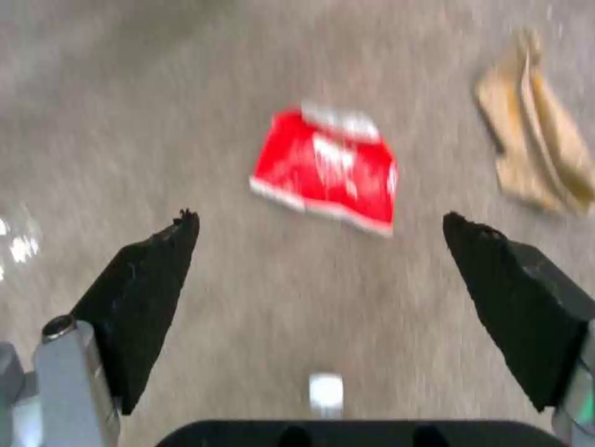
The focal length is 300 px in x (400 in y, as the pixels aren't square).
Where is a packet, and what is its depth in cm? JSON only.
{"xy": [325, 164], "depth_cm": 32.9}
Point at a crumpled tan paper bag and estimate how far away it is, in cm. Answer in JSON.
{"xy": [540, 155], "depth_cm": 37.2}
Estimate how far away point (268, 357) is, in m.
0.300
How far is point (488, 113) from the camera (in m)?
0.409
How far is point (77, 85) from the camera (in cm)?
34.6
